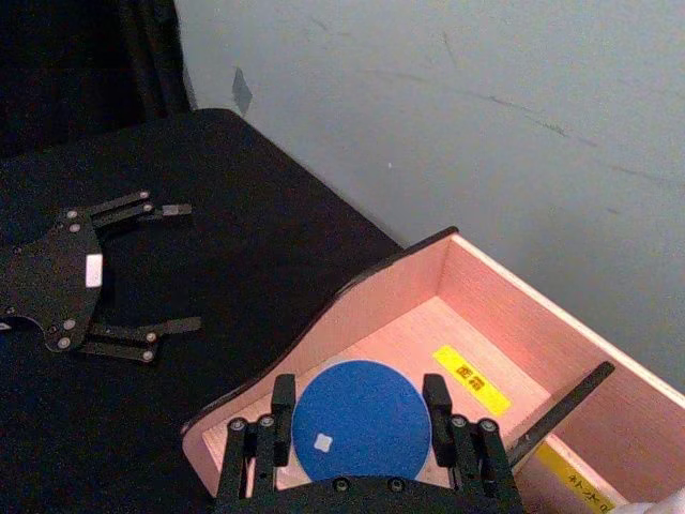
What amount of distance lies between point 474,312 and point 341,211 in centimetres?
26.6

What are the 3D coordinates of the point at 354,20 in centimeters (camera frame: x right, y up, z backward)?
(1.4, 21.5, -38.0)

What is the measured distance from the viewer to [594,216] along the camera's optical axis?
275 mm

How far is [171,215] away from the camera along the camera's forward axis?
265 mm

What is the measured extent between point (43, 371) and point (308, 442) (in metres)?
0.30

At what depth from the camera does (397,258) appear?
23.8 centimetres

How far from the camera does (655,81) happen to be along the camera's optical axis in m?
0.22

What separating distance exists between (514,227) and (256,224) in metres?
0.28

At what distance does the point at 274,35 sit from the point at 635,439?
0.51 meters

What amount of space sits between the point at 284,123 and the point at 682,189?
46.2cm

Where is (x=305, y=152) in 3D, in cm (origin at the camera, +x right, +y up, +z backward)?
(-4.6, 14.0, -56.4)

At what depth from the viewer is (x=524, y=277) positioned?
0.35 metres

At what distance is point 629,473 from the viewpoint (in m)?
0.21

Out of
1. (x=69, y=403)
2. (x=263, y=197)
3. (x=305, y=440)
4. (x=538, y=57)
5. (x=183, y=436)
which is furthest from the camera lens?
(x=263, y=197)

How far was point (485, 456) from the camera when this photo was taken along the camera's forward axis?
132 millimetres

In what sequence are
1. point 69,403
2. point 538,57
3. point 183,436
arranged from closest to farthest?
1. point 183,436
2. point 538,57
3. point 69,403

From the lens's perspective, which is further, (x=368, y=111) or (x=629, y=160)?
(x=368, y=111)

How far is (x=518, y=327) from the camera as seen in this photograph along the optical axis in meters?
0.24

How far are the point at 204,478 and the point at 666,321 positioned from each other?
0.30 metres

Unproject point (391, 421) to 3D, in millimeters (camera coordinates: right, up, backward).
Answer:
(18, -59, -150)

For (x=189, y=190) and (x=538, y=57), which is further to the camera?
(x=189, y=190)

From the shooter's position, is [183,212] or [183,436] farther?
[183,212]

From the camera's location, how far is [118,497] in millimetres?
272
